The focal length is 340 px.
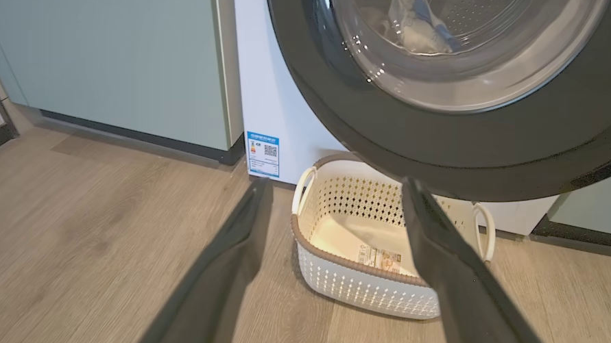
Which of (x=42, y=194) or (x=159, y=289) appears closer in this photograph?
(x=159, y=289)

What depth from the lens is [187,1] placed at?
1.675ft

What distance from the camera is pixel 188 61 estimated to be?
592 millimetres

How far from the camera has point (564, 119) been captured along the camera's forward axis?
292 mm

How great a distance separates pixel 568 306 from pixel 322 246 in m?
0.454

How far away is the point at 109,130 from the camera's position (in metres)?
0.848

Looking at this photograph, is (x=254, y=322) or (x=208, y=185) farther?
(x=208, y=185)

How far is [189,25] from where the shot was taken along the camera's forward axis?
540 millimetres

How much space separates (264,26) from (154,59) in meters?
0.233

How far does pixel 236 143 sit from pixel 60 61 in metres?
0.380

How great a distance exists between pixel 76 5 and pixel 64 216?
16.22 inches

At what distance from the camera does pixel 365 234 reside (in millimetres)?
669

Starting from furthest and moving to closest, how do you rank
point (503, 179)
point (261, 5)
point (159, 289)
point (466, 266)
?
point (159, 289), point (261, 5), point (503, 179), point (466, 266)

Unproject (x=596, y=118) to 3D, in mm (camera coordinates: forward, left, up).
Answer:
(268, -260, 46)

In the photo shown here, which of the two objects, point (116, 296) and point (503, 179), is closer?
point (503, 179)

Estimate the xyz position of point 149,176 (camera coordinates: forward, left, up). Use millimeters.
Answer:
(801, 352, -11)

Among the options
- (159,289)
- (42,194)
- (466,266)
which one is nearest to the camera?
(466,266)

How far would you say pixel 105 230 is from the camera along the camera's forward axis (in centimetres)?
69.6

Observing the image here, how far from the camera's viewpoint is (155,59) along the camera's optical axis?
1.994ft

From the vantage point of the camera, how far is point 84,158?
0.846 metres

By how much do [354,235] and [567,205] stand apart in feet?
1.297

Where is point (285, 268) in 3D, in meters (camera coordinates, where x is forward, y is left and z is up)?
(0.624, 0.034, -0.172)

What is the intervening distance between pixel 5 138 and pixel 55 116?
0.125m
